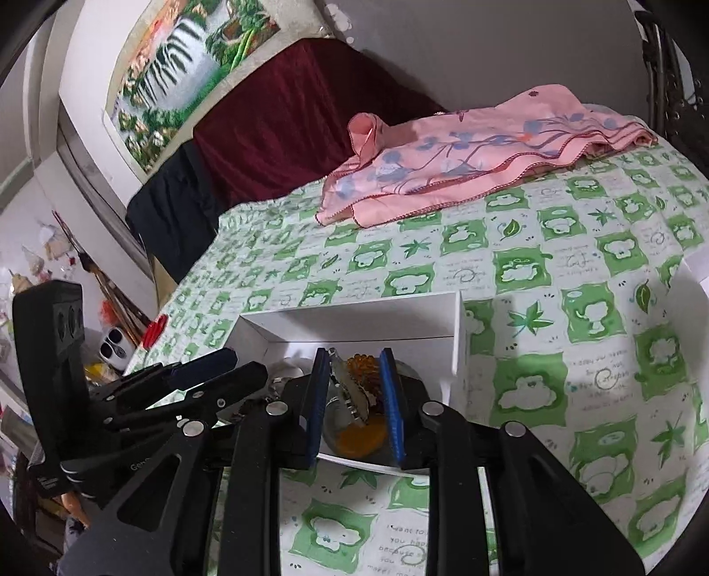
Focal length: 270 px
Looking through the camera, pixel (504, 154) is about 247 millimetres away.
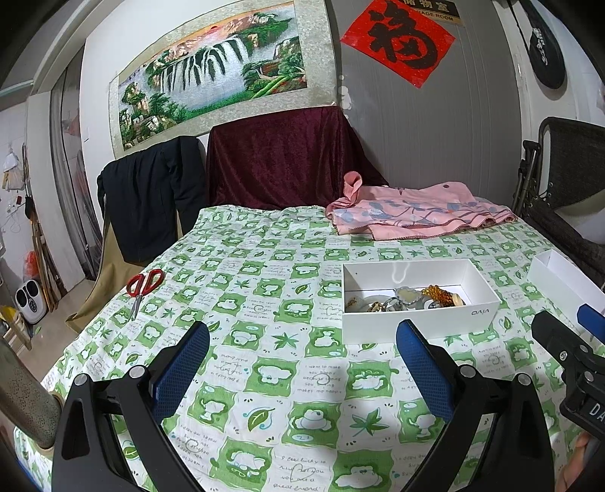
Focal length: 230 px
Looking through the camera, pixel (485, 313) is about 197 millimetres away.
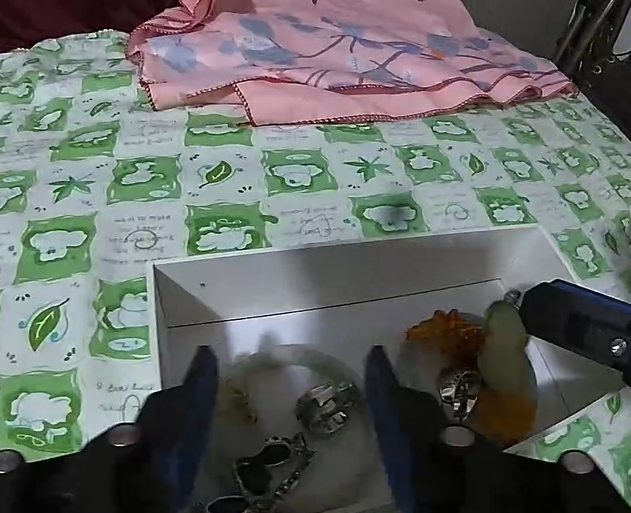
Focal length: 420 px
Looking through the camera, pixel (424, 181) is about 272 millimetres away.
